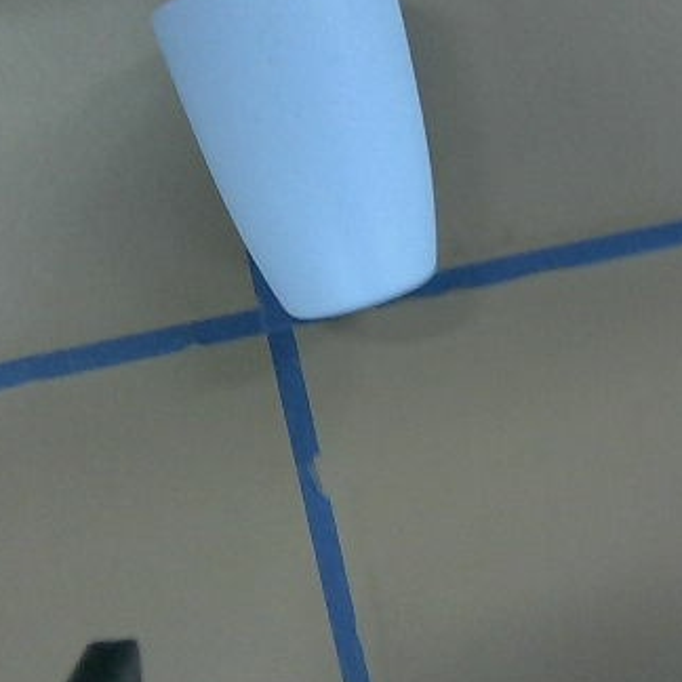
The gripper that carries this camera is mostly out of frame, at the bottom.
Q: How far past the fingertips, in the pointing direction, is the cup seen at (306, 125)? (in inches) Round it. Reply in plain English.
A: The along-axis distance from the fingertips to the cup seen at (306, 125) works out to 6 inches.
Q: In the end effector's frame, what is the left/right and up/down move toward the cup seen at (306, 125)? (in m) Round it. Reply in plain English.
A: In the end effector's frame, pointing the fingers straight at the cup seen at (306, 125) calls for a shift of 0.03 meters to the left and 0.10 meters up.
